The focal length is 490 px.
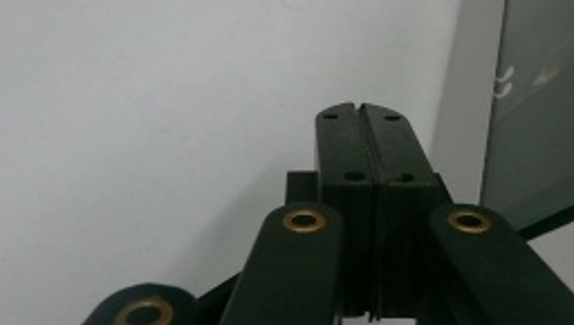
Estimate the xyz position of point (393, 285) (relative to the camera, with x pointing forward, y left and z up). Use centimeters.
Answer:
(8.2, -1.8, -2.1)

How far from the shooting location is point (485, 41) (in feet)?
0.553

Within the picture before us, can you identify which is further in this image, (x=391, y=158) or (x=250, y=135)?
(x=250, y=135)

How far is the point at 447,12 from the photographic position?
0.175 m

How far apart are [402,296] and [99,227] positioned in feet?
0.263

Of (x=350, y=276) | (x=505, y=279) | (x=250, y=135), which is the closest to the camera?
(x=505, y=279)

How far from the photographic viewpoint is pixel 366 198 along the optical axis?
0.079 metres

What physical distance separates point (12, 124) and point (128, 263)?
2.17 inches

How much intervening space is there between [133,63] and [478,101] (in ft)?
0.361

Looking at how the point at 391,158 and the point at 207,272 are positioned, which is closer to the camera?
the point at 391,158

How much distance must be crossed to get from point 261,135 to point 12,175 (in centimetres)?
6.6

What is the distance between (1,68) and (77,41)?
0.023 meters

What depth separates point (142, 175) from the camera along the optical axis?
0.441ft

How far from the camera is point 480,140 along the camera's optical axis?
14.6 cm

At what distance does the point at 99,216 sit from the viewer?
128 millimetres

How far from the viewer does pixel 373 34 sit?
16.7cm

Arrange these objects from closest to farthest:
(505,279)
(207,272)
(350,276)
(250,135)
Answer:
(505,279) < (350,276) < (207,272) < (250,135)

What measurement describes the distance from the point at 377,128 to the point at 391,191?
23 millimetres

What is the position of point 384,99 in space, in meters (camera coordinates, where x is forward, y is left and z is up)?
(0.152, -0.031, 0.020)

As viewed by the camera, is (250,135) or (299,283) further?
(250,135)

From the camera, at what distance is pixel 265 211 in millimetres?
130

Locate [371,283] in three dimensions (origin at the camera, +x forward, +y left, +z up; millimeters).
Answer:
(83, -15, -21)

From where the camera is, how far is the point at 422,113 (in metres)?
0.150
